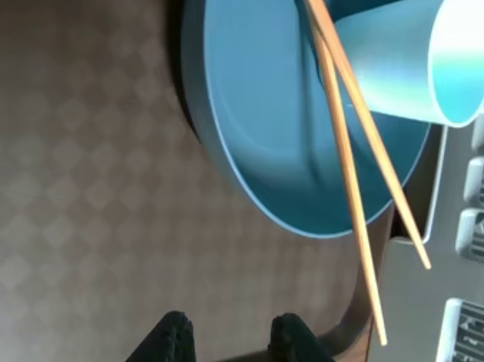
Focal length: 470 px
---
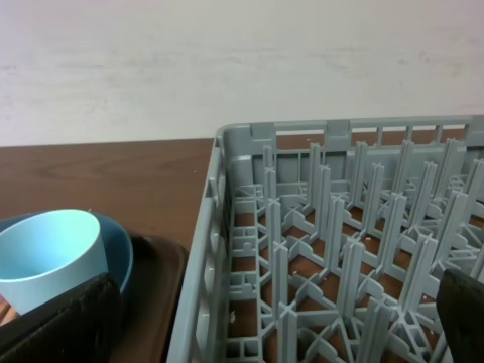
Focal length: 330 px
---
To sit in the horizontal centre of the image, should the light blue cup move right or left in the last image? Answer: Right
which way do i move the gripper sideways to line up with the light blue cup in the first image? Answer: Right
